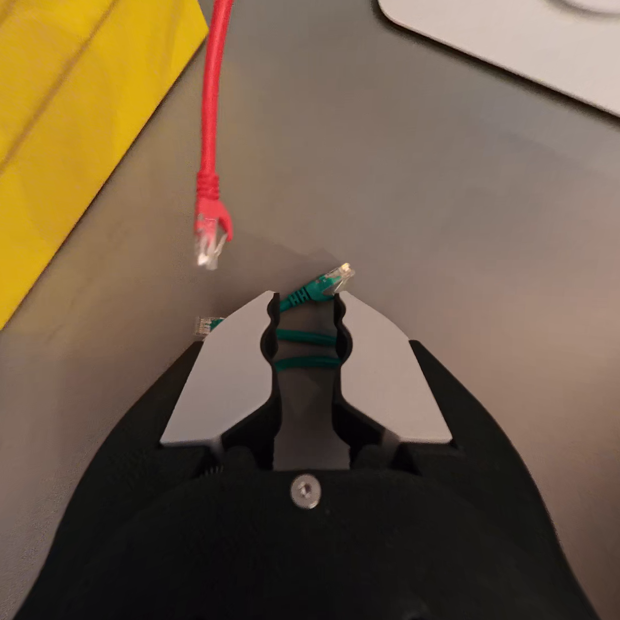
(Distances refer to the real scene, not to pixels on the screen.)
- Measure how far pixel (352, 35) and pixel (321, 137) are from each other.
- Best guess: 2.8 inches.
- camera to pixel (254, 232) distance pls
- Maybe 6.6 inches.
- Between pixel (510, 67) and pixel (232, 426), which is nearer the lens?
- Pixel (232, 426), it seems.
